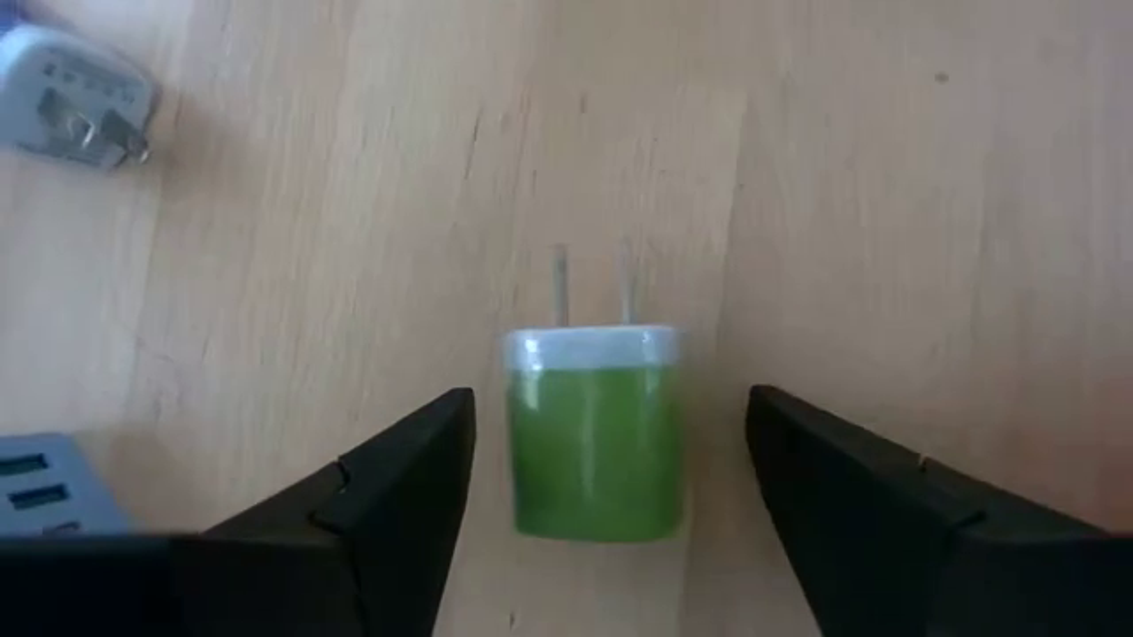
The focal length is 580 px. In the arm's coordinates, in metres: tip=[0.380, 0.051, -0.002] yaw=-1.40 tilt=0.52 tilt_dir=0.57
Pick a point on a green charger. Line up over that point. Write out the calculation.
Green charger: pixel (597, 430)
Spot straight below the gripper: (619, 412)
Error right in the picture ≈ -0.002 m
Error up in the picture ≈ -0.002 m
Picture right, in the arm's axes = (cos(yaw), sin(yaw)) = (cos(-1.40), sin(-1.40)) = (0.170, -0.985)
Picture up, in the arm's axes = (-sin(yaw), cos(yaw)) = (0.985, 0.170)
Move = error right × picture right + error up × picture up = -0.002 × (0.170, -0.985) + (-0.002) × (0.985, 0.170) = (-0.002, 0.002) m
Goal = tip + move = (0.380, 0.051) + (-0.002, 0.002) = (0.378, 0.053) m
Length of the move = √((-0.002)² + 0.002²) = 0.003 m
Already lined up (within 0.02 m)? 0.003 < 0.02, so yes
